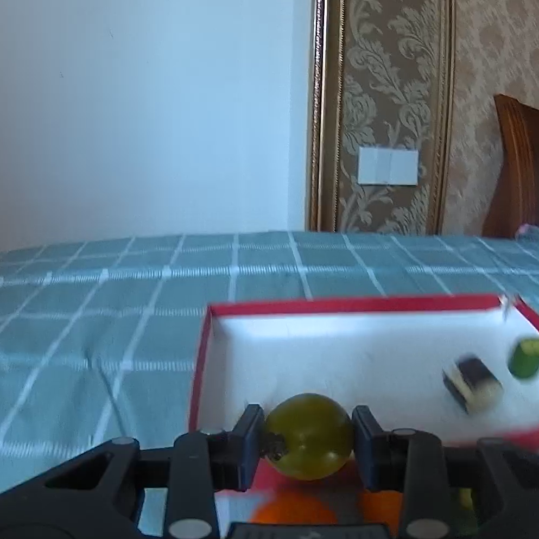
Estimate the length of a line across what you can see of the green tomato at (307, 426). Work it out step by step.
Actual size ≈ 3.2 cm
Opposite edges: (305, 393), (312, 480)
Size in the image = √((312 − 305)² + (480 − 393)²) = 87 px
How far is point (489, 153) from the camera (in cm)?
109.9
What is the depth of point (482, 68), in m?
0.96
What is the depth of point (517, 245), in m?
0.72
